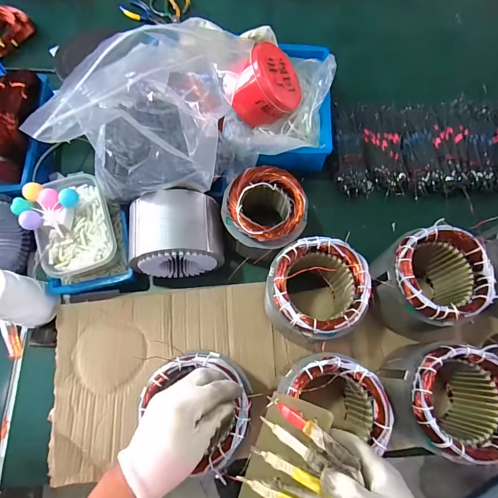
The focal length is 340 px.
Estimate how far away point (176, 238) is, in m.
0.536
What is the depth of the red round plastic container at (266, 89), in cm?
66.8
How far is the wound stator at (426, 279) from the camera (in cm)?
56.9
